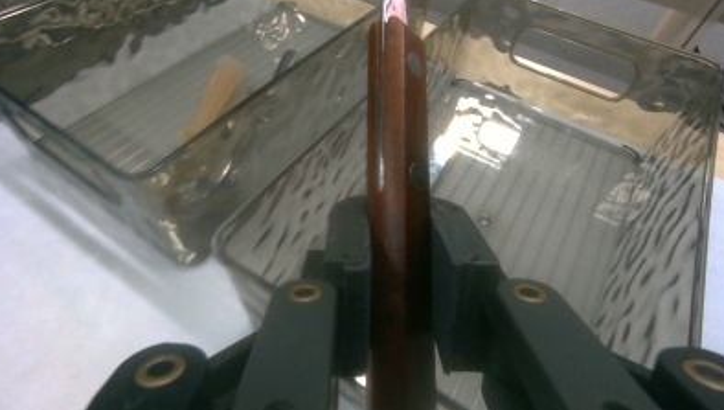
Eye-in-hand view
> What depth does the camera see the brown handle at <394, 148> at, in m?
0.082 m
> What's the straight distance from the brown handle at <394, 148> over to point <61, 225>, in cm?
22.8 cm
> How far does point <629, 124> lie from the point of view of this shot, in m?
0.284 m
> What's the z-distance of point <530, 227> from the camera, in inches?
9.7 in
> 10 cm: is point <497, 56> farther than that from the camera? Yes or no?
Yes
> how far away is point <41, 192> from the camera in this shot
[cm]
23.6 cm
